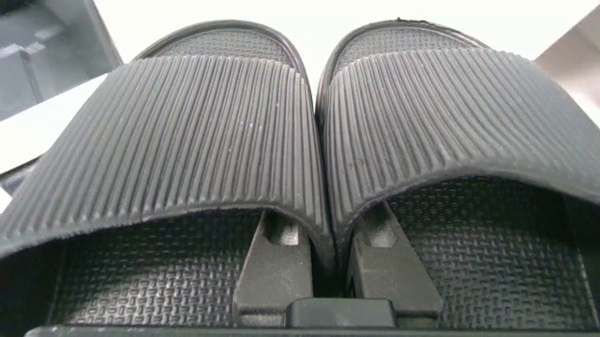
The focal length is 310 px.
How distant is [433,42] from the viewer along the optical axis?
0.141 meters

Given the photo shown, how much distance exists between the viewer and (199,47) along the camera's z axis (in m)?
0.134

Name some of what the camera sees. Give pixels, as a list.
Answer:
- black slippers [187,139]

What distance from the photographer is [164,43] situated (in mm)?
131

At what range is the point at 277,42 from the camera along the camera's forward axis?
140 mm
